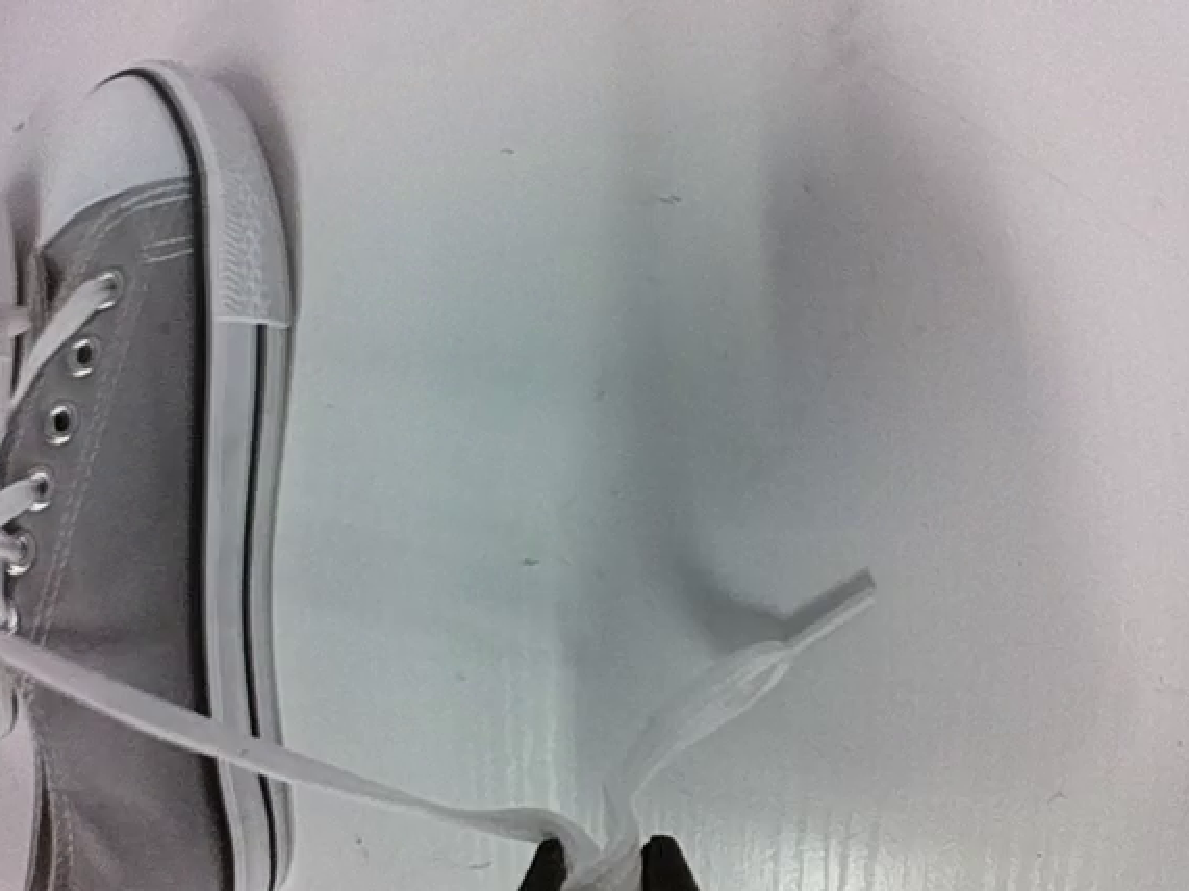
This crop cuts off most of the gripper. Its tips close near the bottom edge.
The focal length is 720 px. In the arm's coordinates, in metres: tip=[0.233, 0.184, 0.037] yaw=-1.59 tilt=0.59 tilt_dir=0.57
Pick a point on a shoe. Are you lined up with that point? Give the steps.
Shoe: at (123, 459)
Going straight down, the gripper lands at: (697, 767)
Error right in the picture ≈ -0.118 m
Error up in the picture ≈ 0.063 m
Picture right, in the arm's axes = (cos(yaw), sin(yaw)) = (cos(-1.59), sin(-1.59)) = (-0.019, -1.000)
Picture up, in the arm's axes = (-sin(yaw), cos(yaw)) = (1.000, -0.019)
Move = error right × picture right + error up × picture up = -0.118 × (-0.019, -1.000) + 0.063 × (1.000, -0.019) = (0.065, 0.117) m
Goal = tip + move = (0.233, 0.184) + (0.065, 0.117) = (0.298, 0.301) m
Length of the move = √(0.065² + 0.117²) = 0.134 m
Lined up (within 0.02 m)? 0.134 ≥ 0.02, so no
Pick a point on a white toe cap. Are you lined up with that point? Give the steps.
White toe cap: at (119, 144)
Going straight down, the gripper lands at: (697, 767)
Error right in the picture ≈ -0.136 m
Error up in the picture ≈ 0.145 m
Picture right, in the arm's axes = (cos(yaw), sin(yaw)) = (cos(-1.59), sin(-1.59)) = (-0.019, -1.000)
Picture up, in the arm's axes = (-sin(yaw), cos(yaw)) = (1.000, -0.019)
Move = error right × picture right + error up × picture up = -0.136 × (-0.019, -1.000) + 0.145 × (1.000, -0.019) = (0.148, 0.133) m
Goal = tip + move = (0.233, 0.184) + (0.148, 0.133) = (0.381, 0.317) m
Length of the move = √(0.148² + 0.133²) = 0.199 m
Lined up (within 0.02 m)? 0.199 ≥ 0.02, so no
